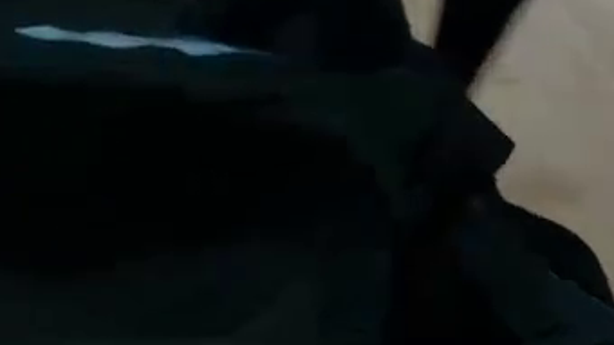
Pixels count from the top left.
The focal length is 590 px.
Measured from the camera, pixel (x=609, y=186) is 33.1cm away.
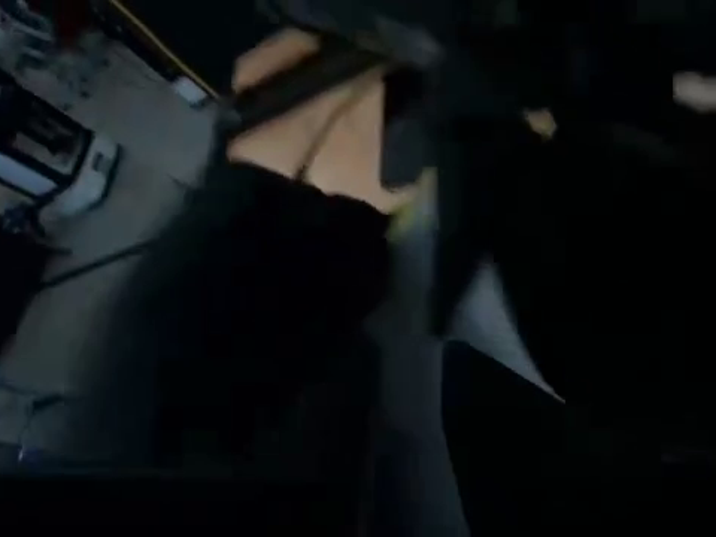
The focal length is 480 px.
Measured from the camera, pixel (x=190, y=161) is 282.9cm away.
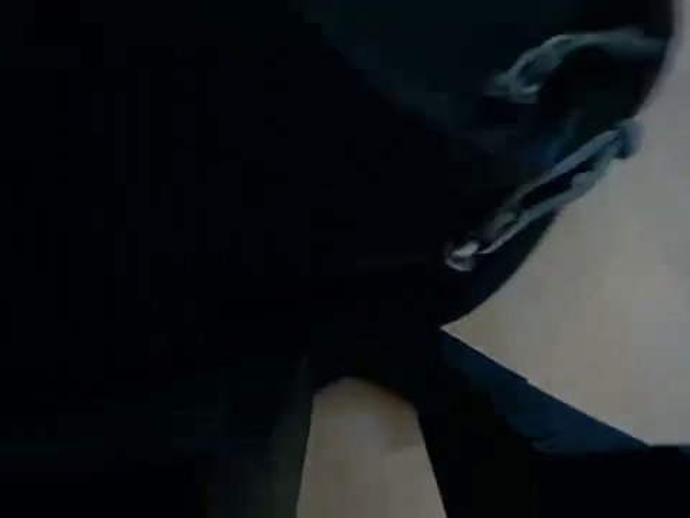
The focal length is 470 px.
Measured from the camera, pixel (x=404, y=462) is 17.8cm away.
